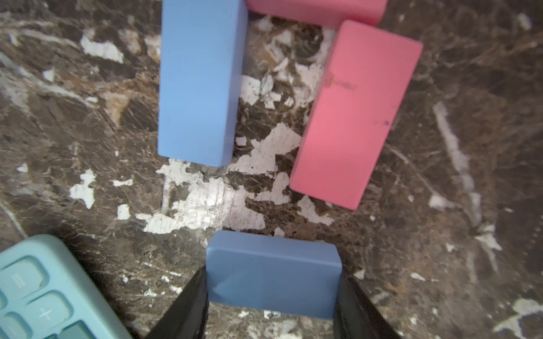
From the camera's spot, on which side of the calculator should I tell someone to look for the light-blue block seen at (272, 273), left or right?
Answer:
Right.
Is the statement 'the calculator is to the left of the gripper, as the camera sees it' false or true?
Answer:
True.
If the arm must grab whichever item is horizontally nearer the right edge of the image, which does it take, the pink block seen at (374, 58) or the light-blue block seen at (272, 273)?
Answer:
The pink block.
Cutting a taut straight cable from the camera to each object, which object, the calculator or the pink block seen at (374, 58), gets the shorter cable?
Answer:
The pink block.
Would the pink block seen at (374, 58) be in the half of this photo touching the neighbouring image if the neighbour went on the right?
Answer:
Yes.
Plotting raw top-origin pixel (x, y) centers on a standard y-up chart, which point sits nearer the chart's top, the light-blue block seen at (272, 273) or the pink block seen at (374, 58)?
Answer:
The light-blue block.
